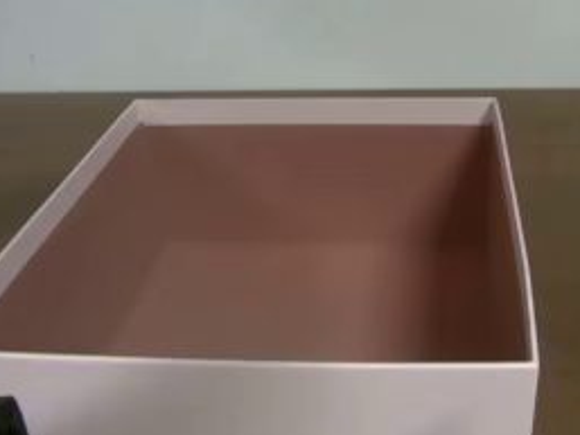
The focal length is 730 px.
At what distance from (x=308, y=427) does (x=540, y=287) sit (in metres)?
0.197

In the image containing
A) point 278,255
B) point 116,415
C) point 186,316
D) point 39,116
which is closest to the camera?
point 116,415

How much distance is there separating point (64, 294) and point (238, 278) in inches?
4.29

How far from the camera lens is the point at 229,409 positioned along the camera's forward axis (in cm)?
23.3

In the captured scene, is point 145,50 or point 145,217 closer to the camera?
point 145,217

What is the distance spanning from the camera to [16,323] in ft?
0.969

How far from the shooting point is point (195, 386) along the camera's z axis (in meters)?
0.230

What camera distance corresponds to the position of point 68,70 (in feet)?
2.205

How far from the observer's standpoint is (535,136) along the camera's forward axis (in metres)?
0.527

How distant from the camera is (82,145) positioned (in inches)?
22.80

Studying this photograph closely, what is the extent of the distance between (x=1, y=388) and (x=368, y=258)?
0.220 m

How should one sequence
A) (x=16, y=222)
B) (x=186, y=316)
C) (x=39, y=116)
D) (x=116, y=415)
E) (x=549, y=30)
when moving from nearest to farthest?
(x=116, y=415) → (x=186, y=316) → (x=16, y=222) → (x=549, y=30) → (x=39, y=116)

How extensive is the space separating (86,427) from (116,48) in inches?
18.25

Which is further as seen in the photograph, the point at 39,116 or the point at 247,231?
the point at 39,116

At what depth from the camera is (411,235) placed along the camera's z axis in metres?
0.418

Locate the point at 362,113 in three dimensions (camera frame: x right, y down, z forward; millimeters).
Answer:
(38, -54, 379)

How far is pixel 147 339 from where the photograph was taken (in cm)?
38.2

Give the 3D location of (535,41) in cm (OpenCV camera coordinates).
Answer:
(20.5, -14.7, 58.3)

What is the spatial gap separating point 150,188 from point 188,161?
0.025 meters

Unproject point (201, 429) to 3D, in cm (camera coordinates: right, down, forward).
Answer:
(-2.7, 6.6, 24.1)

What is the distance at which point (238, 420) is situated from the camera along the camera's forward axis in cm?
23.6

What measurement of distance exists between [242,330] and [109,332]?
6.5cm

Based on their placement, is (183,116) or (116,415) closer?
(116,415)
